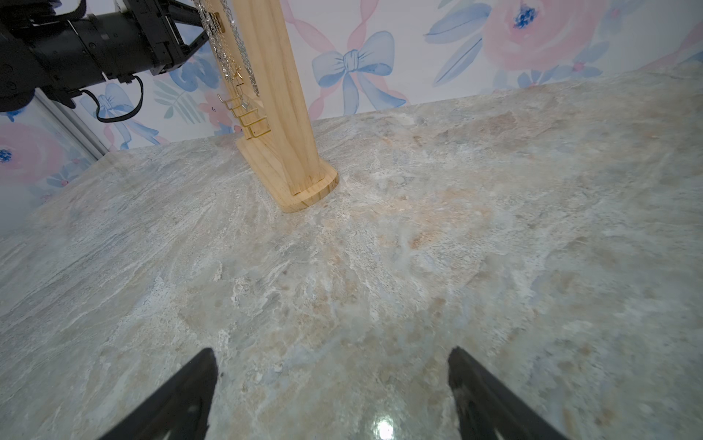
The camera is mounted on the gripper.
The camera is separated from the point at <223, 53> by 34.3 centimetres.
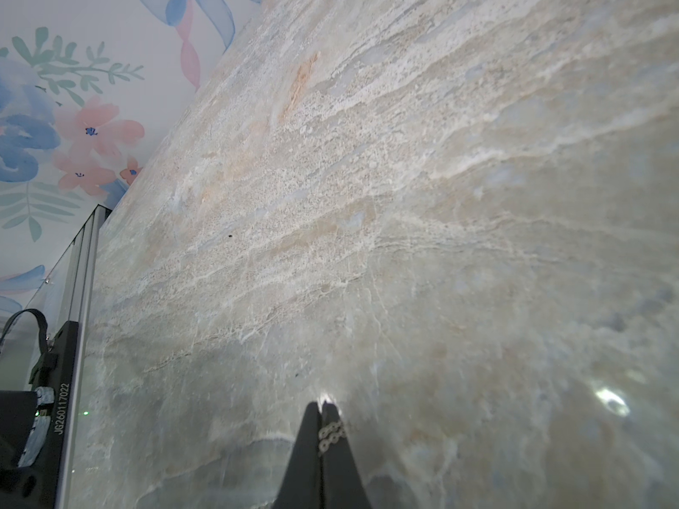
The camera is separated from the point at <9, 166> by 36.0 centimetres.
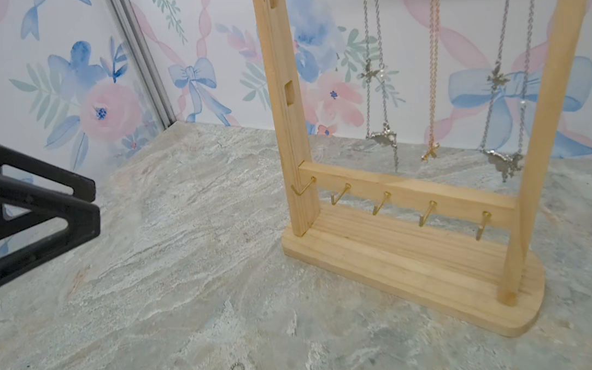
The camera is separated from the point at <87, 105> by 72.0 centimetres.
